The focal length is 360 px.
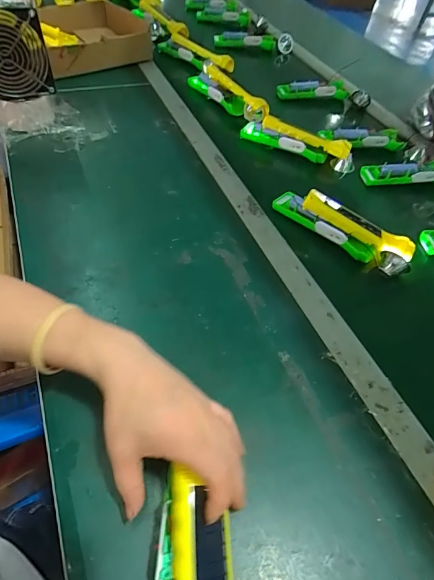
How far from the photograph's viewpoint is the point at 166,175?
0.574m

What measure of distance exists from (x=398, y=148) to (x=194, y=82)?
0.448 meters

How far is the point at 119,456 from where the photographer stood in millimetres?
266

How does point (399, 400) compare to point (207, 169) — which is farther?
point (207, 169)

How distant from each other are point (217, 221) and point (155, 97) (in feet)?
1.237

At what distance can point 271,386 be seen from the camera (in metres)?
0.371

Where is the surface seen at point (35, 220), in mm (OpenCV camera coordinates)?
(-257, -98, 509)

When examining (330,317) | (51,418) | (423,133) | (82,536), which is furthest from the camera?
(423,133)

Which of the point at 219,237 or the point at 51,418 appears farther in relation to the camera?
the point at 219,237

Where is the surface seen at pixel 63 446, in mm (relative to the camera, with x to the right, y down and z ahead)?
(-137, 139, 321)

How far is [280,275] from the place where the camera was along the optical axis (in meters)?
0.474

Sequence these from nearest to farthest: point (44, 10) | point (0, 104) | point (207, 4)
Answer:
point (0, 104) → point (44, 10) → point (207, 4)

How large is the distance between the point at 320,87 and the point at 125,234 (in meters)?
0.600

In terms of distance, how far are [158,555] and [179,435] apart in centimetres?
8.8

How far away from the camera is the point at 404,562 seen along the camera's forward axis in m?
0.290

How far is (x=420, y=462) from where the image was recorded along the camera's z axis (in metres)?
0.340

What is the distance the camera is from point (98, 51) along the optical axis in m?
0.753

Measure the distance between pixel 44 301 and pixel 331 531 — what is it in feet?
1.018

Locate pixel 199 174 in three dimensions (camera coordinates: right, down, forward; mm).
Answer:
(-29, -190, 591)

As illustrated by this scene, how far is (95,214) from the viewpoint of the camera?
51.6 cm

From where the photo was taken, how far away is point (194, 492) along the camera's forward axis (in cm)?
26.5

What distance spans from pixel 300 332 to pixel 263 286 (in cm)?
7.8

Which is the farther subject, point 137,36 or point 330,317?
point 137,36
